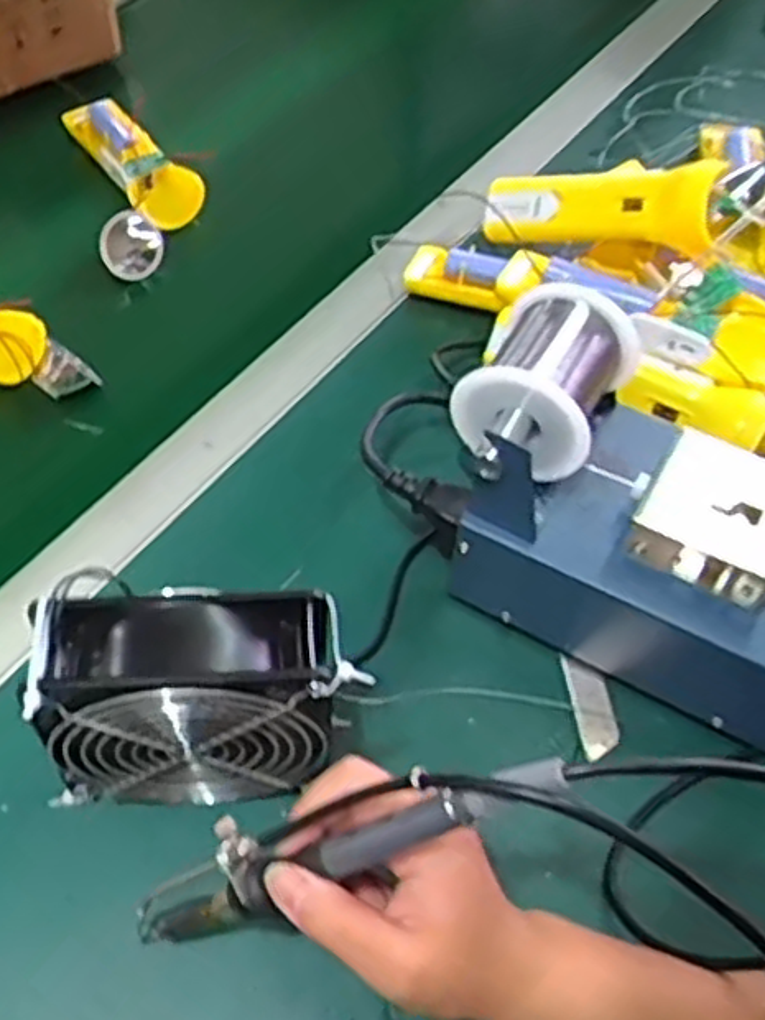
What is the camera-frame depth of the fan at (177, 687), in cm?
42.7
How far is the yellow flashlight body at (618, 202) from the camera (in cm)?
62.9
